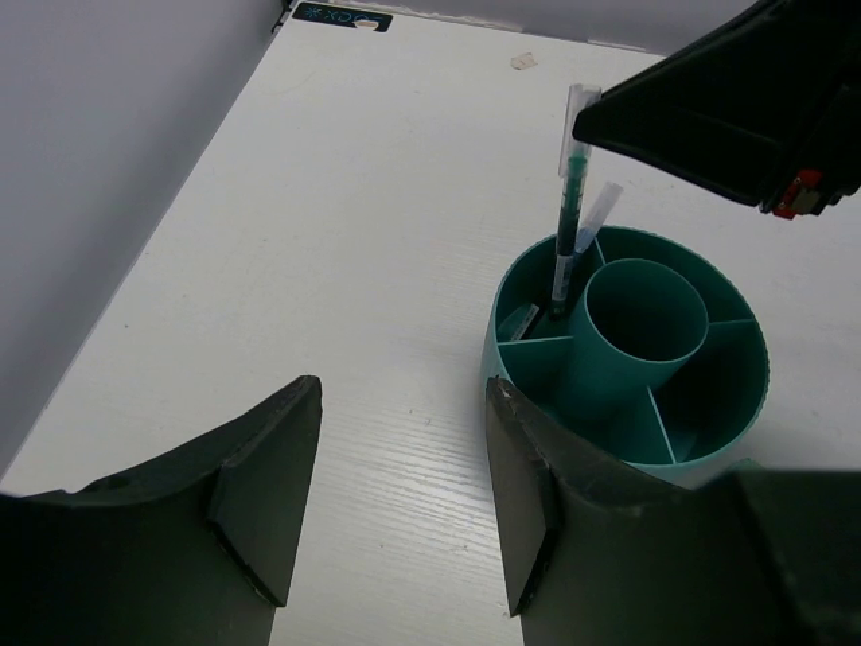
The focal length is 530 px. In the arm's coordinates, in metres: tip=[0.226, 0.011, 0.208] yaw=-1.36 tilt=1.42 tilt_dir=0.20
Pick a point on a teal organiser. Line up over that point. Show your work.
Teal organiser: at (747, 404)
Spot straight below the gripper: (396, 524)
Error right in the picture: about 0.186 m
Error up in the picture: about 0.048 m
Picture right, in the arm's axes = (cos(yaw), sin(yaw)) = (cos(-1.36), sin(-1.36)) = (0.209, -0.978)
Picture up, in the arm's axes = (-sin(yaw), cos(yaw)) = (0.978, 0.209)
Move = error right * picture right + error up * picture up = 0.186 * (0.209, -0.978) + 0.048 * (0.978, 0.209) = (0.086, -0.172) m
New position = tip + move = (0.226, 0.011) + (0.086, -0.172) = (0.312, -0.161) m
Length of the move = sqrt(0.086^2 + (-0.172)^2) = 0.192 m
Already lined up (within 0.02 m)? 0.192 >= 0.02, so no
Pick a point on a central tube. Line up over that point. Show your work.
Central tube: at (646, 325)
Spot straight below the gripper: (396, 524)
Error right in the picture: about 0.140 m
Error up in the picture: about 0.097 m
Picture right, in the arm's axes = (cos(yaw), sin(yaw)) = (cos(-1.36), sin(-1.36)) = (0.209, -0.978)
Picture up, in the arm's axes = (-sin(yaw), cos(yaw)) = (0.978, 0.209)
Move = error right * picture right + error up * picture up = 0.140 * (0.209, -0.978) + 0.097 * (0.978, 0.209) = (0.124, -0.117) m
New position = tip + move = (0.226, 0.011) + (0.124, -0.117) = (0.350, -0.106) m
Length of the move = sqrt(0.124^2 + (-0.117)^2) = 0.170 m
Already lined up (within 0.02 m)? 0.170 >= 0.02, so no
